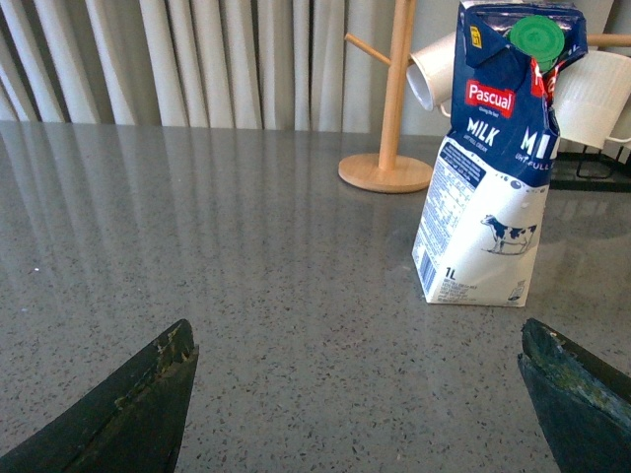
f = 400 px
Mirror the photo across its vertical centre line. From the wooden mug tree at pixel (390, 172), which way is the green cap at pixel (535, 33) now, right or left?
left
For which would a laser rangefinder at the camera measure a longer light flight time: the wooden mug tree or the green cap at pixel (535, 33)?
the wooden mug tree
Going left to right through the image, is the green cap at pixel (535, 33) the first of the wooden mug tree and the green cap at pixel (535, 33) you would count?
no
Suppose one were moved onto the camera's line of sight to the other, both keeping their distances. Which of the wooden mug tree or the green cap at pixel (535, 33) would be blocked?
the wooden mug tree
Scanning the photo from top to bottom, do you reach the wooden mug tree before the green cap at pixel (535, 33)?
no
